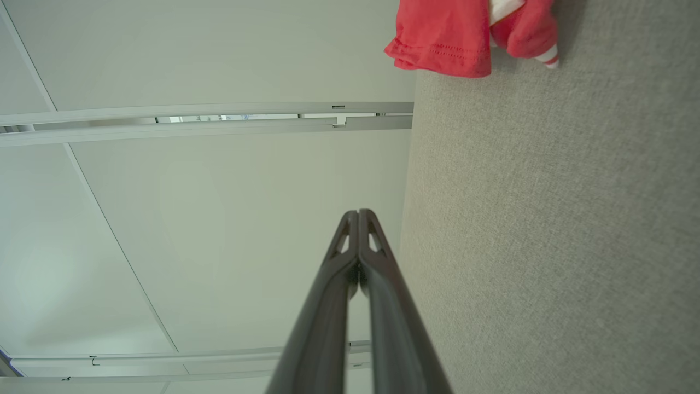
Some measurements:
- farther one between pixel [470, 243] and pixel [408, 305]: Pixel [470, 243].
- pixel [466, 143] / pixel [640, 351] distance: 18.1 centimeters.
- est. distance pixel [470, 243] to pixel [408, 305]: 21.4 centimeters.
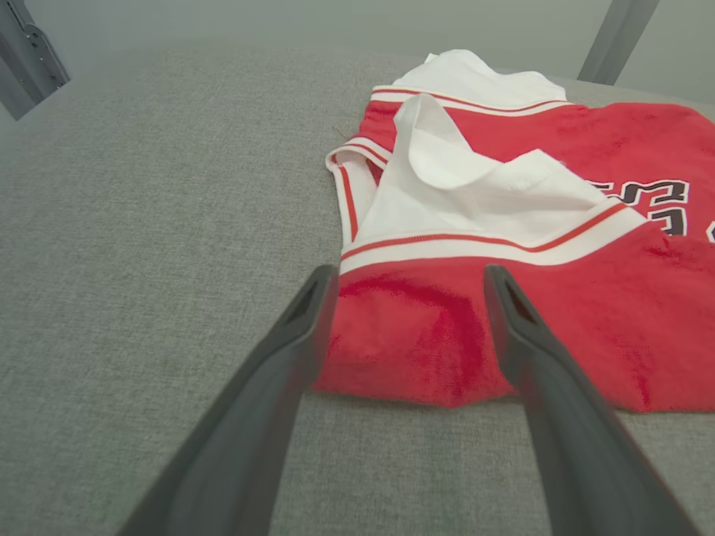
- farther one between pixel [336, 479] and pixel [608, 159]: Pixel [608, 159].
- pixel [420, 384] / pixel [689, 327] distance: 12.9 centimeters.
- est. distance pixel [608, 159] to pixel [430, 217]: 15.1 centimeters.
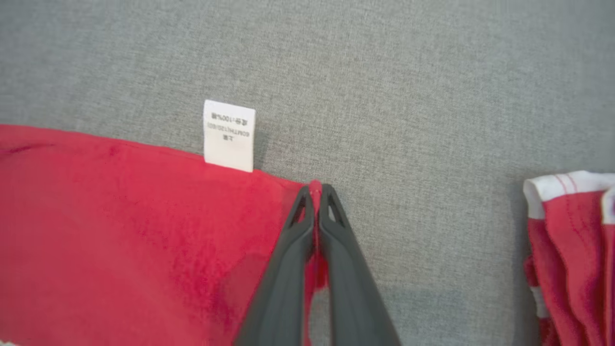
- farther one between pixel [460, 14] and pixel [72, 23]: Pixel [460, 14].
- pixel [288, 109] / pixel [66, 78] distance: 13.7 centimeters.
- est. distance pixel [72, 23] to pixel [46, 128]: 7.1 centimeters.
